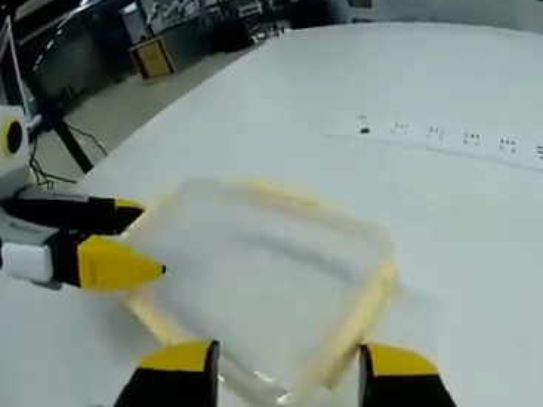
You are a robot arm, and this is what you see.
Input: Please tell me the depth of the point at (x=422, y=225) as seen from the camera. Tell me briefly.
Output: It's 23.1 cm away.
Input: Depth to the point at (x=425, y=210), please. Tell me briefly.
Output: I'd estimate 24.0 cm.
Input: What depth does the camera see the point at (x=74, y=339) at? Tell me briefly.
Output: Roughly 24.4 cm from the viewpoint.
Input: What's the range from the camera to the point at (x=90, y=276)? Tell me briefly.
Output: 14.5 cm.
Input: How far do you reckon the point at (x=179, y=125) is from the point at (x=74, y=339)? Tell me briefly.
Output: Roughly 41.9 cm.
